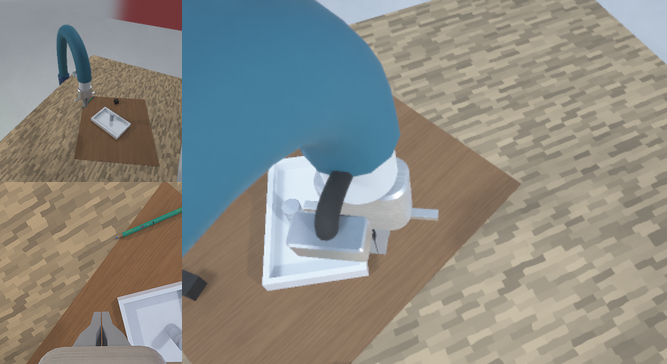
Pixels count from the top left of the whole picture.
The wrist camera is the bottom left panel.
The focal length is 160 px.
what is distance of the pen at 155,220 to the camera
Answer: 25.9 centimeters
Check if the cylinder at 179,337 is closer to camera than the tray at 159,316. (yes/no)
Answer: yes
Is the gap between the camera and the surface at 45,253 smaller than 62 centimeters? (yes/no)
Answer: yes
Quick check: how far is the pen at 155,220 from the surface at 108,277?
Answer: 12.9 centimeters
